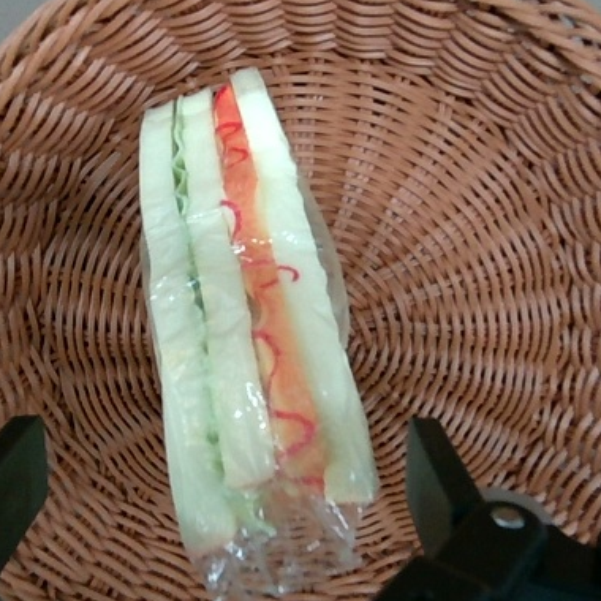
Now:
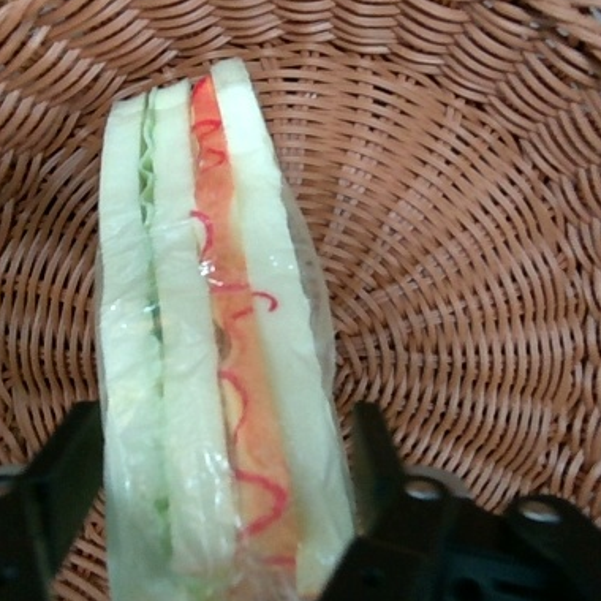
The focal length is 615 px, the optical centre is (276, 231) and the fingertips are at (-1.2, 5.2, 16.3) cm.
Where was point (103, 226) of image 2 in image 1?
[146, 217]
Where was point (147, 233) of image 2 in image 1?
[184, 221]
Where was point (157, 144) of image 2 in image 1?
[187, 145]
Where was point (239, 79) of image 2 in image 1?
[256, 86]
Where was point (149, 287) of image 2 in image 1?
[189, 265]
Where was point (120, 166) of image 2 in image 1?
[156, 165]
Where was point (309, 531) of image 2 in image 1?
[334, 453]
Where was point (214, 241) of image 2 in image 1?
[242, 225]
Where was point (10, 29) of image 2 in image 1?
[59, 50]
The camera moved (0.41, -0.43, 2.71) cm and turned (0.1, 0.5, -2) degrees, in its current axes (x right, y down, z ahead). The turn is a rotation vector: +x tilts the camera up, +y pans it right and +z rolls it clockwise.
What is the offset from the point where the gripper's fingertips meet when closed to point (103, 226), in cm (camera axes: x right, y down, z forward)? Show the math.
Match in image 1: (146, 217)
Lens distortion: small
With the camera's turn undone = (146, 217) rotated by (-0.1, -0.5, 2) degrees = (141, 213)
Shift in x = 141 − 103 = 38 px
Pixels from centre = 141 − 276 = -135 px
Depth = (focal length × move right − pixels from centre × move ahead) / shift = (615 × 0.41 − (-135) × 2.71) / 38 = (252.15 − (-365.85)) / 38 = 618 / 38 = 16.3 cm
Right of the camera = (x − centre x) × depth / focal length = (103 − 276) × 16.3 / 615 = -4.6 cm
Down from the camera = (y − centre y) × depth / focal length = (226 − 231) × 16.3 / 615 = -0.1 cm
Offset = (right, down, depth) − fingertips = (-4.6, -0.1, 16.3) − (-1.2, 5.2, 16.3) = (-3.4, -5.3, 0.0) cm
Between the fingers? no
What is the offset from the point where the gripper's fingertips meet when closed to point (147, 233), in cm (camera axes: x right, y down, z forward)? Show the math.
Match in image 1: (184, 221)
Lens distortion: small
With the camera's turn undone = (184, 221) rotated by (-0.1, -0.5, 2) degrees = (179, 219)
Shift in x = 179 − 147 = 32 px
Pixels from centre = 179 − 276 = -97 px
Depth = (focal length × move right − pixels from centre × move ahead) / shift = (615 × 0.41 − (-97) × 2.71) / 32 = (252.15 − (-262.87)) / 32 = 515.02 / 32 = 16.1 cm
Right of the camera = (x − centre x) × depth / focal length = (147 − 276) × 16.1 / 615 = -3.4 cm
Down from the camera = (y − centre y) × depth / focal length = (233 − 231) × 16.1 / 615 = 0.1 cm
Offset = (right, down, depth) − fingertips = (-3.4, 0.1, 16.1) − (-1.2, 5.2, 16.3) = (-2.2, -5.1, -0.2) cm
Between the fingers? no
